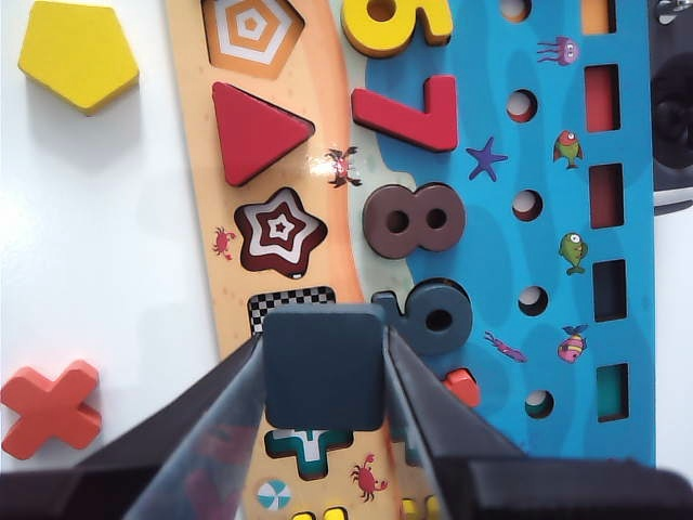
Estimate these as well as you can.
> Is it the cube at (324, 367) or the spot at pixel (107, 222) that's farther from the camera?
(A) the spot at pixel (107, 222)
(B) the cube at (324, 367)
(A) the spot at pixel (107, 222)
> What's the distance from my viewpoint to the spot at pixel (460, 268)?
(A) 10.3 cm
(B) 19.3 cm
(B) 19.3 cm
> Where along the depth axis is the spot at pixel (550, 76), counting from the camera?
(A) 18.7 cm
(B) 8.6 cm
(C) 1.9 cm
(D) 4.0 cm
(A) 18.7 cm
